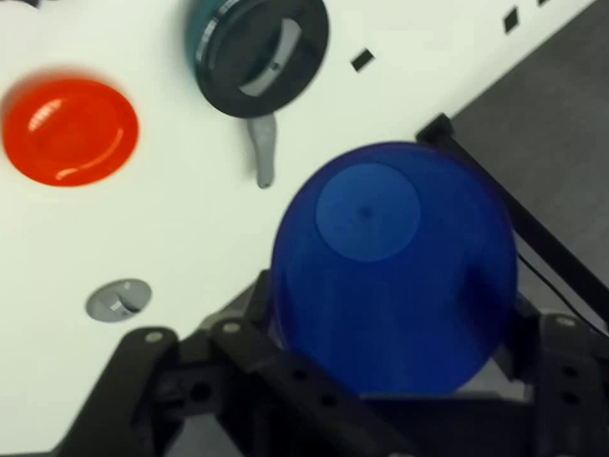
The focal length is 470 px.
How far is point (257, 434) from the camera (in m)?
0.109
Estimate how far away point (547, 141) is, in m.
0.896
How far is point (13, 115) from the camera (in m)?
0.316
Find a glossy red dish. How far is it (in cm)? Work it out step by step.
Location: (70, 133)
Edge pixels: (69, 72), (69, 186)
Size in pixels = 186 - 72 = 114 px
Actual size ≈ 8.9 cm
Distance from the camera = focal length × actual size / size in pixels = 470 × 8.9 / 114 = 36.7 cm
